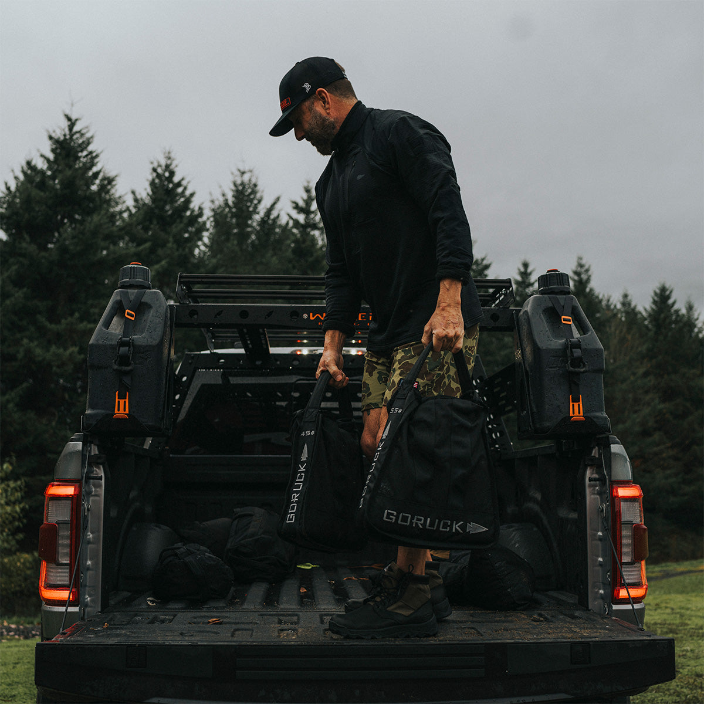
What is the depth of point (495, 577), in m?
3.01
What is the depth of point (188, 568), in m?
3.16
